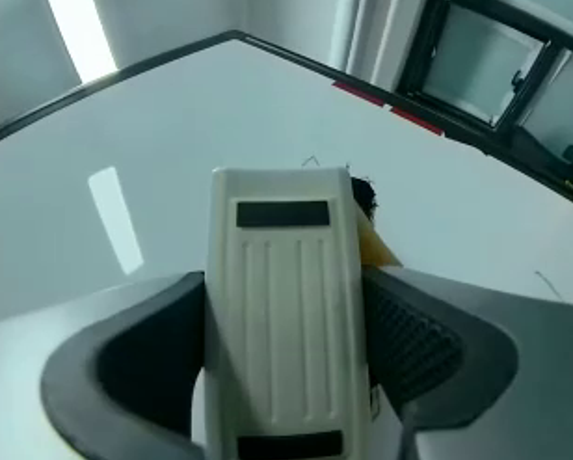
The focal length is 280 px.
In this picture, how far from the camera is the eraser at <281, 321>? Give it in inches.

3.4 in

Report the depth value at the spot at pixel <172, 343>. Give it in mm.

76 mm

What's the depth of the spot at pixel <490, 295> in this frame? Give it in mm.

66 mm

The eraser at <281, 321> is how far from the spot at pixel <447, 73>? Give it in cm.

256.8 cm

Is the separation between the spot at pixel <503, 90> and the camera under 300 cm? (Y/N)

Y

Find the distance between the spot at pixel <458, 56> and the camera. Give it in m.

1.711 m

